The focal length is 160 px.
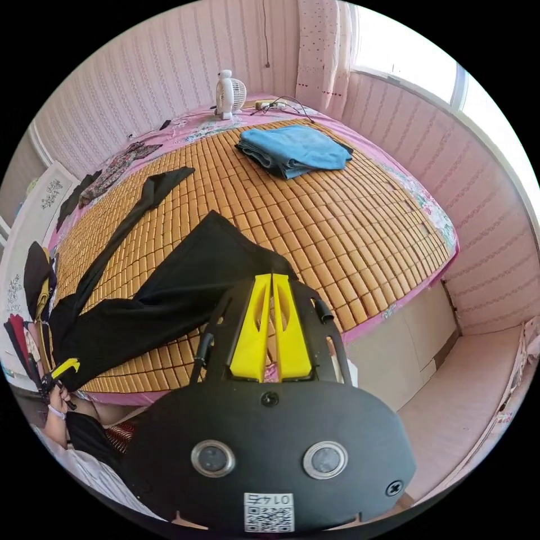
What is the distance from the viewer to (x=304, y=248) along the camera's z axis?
0.249 meters

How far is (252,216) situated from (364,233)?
0.683ft

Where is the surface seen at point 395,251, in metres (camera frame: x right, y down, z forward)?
(0.232, -0.043, 0.237)

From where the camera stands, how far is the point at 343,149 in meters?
0.330

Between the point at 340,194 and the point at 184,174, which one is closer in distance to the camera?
the point at 340,194

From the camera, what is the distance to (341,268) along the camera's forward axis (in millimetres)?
231

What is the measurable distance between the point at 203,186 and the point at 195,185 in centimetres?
2.7

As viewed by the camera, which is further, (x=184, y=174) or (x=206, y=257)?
(x=184, y=174)

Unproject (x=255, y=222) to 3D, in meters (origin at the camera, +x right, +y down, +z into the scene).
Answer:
(-0.028, -0.093, 0.272)

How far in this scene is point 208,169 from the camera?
0.355 m

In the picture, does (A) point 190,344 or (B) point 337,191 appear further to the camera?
(B) point 337,191

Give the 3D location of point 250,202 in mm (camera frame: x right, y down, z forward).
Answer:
(-40, -141, 289)

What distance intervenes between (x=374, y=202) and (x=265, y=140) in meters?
0.298

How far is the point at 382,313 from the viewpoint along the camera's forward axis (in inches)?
8.60

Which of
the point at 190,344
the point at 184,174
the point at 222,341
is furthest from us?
the point at 184,174

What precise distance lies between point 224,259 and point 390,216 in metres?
0.347

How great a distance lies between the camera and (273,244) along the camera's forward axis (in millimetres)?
255

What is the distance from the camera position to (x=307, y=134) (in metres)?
0.348

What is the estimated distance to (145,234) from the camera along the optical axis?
0.286 meters

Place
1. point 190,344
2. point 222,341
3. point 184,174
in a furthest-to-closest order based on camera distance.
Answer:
1. point 184,174
2. point 190,344
3. point 222,341

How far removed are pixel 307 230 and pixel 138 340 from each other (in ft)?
1.137

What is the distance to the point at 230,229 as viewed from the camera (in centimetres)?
26.8

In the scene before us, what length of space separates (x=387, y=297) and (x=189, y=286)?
0.317m
